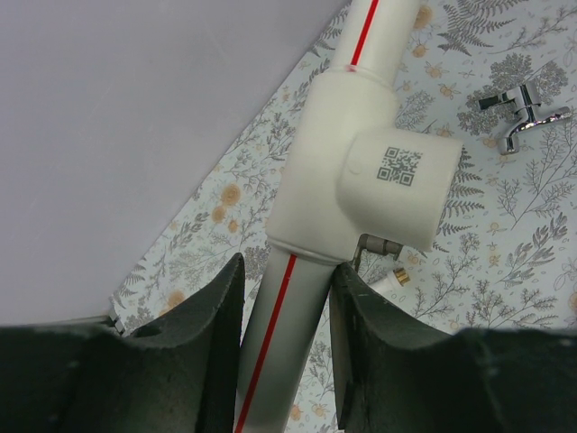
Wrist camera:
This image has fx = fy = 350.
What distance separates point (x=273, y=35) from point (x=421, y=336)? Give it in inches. Roughly 22.4 in.
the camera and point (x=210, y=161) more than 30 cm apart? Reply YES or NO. YES
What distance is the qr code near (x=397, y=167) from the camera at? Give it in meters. About 0.106 m from the camera.
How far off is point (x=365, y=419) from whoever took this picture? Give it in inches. Close to 2.9 in.
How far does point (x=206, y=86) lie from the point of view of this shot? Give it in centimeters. It's about 52.8 cm away.
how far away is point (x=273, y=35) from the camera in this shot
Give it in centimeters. 54.6 cm.
